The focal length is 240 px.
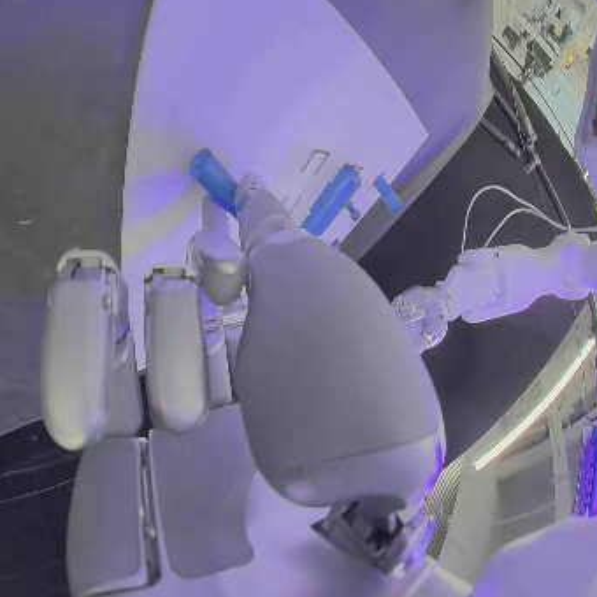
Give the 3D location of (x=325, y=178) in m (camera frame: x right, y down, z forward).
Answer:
(0.023, -0.078, 0.181)

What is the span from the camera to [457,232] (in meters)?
0.63

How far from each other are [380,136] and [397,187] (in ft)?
0.73

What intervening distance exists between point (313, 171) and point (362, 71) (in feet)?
0.23

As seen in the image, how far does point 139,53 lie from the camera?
53 mm

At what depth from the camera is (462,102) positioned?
0.965 ft

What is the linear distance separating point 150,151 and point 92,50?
0.152ft

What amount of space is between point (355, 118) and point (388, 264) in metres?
0.64

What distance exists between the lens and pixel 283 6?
68 mm

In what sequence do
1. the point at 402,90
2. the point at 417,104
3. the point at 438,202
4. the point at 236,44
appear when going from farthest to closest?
the point at 438,202
the point at 417,104
the point at 402,90
the point at 236,44

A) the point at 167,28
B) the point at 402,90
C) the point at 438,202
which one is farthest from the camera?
the point at 438,202

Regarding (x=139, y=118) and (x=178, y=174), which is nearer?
(x=139, y=118)

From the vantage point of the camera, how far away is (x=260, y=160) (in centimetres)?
13.7

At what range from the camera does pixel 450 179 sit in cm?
60.8

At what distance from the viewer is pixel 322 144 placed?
0.16 metres

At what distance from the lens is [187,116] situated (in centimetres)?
8.4

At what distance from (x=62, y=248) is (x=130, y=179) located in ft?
0.18

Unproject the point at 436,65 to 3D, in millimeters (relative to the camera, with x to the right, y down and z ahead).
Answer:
(147, -180, 169)

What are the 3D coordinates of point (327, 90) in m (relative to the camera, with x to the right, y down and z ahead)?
(0.021, -0.102, 0.123)

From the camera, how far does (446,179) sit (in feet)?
2.01

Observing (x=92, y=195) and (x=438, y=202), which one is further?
(x=438, y=202)

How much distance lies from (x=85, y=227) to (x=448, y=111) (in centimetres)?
44.9

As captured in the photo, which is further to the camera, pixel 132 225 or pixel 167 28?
pixel 132 225
